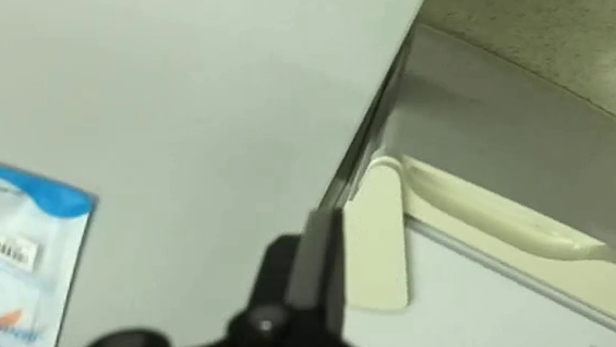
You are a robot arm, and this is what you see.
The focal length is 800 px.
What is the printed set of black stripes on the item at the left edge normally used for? Scanning to identify a product
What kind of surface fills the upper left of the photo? It is a smooth, plain, pale grey or white flat surface.
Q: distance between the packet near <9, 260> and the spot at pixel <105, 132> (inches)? 7.1
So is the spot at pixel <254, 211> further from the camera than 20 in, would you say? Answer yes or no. Yes
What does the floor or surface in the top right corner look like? It is a dull greenish-beige with darker speckles.
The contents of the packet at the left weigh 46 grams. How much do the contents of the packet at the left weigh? 46 grams
